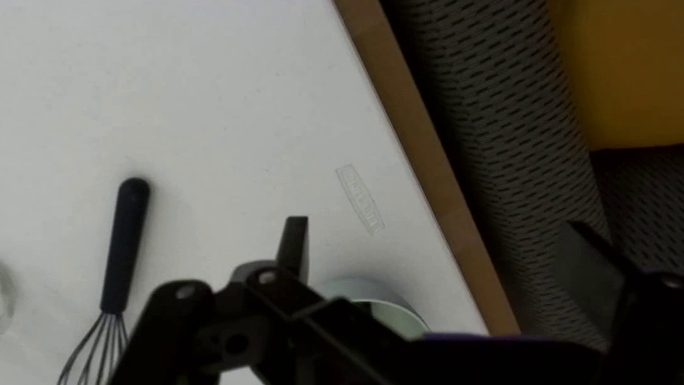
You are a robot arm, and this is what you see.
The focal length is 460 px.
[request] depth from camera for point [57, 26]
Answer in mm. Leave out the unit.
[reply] 337
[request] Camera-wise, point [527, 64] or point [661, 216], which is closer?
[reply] point [527, 64]
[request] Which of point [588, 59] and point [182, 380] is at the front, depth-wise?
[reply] point [182, 380]
